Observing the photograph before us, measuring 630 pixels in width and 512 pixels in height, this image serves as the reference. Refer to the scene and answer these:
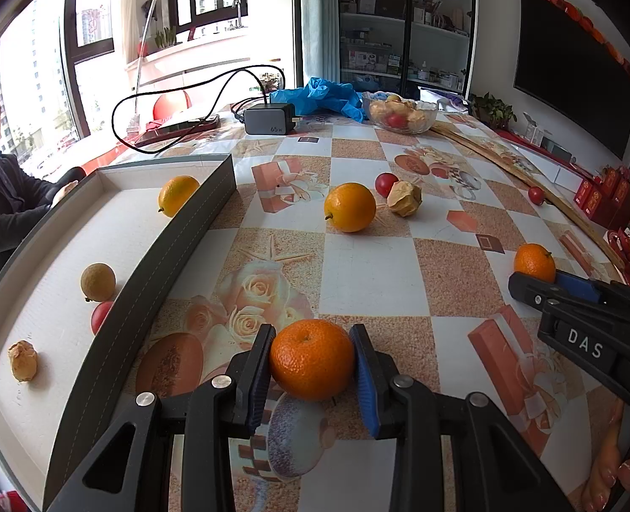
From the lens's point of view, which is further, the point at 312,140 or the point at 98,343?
the point at 312,140

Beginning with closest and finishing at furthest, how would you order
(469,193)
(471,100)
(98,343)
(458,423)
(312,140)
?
(458,423), (98,343), (469,193), (312,140), (471,100)

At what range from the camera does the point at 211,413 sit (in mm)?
58

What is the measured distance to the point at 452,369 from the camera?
110mm

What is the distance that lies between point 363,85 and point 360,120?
1515 mm

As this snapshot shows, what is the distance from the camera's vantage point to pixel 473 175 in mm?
261

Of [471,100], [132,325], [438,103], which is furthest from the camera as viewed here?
[471,100]

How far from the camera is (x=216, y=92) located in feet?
4.569

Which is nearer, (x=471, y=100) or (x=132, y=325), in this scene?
(x=132, y=325)

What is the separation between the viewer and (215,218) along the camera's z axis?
19.5cm

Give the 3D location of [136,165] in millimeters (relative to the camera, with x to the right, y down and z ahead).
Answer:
(-192, -101, 220)

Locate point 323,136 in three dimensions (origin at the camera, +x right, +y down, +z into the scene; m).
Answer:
(0.011, -0.158, 0.319)

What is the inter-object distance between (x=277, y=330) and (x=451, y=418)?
92 millimetres

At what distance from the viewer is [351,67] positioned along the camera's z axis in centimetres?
140.6

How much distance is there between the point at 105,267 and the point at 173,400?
11.6 centimetres

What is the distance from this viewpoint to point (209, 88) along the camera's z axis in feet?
4.512

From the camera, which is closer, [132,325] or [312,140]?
[132,325]

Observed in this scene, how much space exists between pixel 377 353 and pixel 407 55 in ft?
6.175

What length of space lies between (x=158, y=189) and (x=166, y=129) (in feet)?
0.843

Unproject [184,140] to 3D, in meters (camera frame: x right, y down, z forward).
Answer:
(-0.206, -0.187, 0.348)

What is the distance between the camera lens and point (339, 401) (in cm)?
10.2

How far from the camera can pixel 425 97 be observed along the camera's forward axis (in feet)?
4.224

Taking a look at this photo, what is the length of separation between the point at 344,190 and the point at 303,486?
0.166 metres
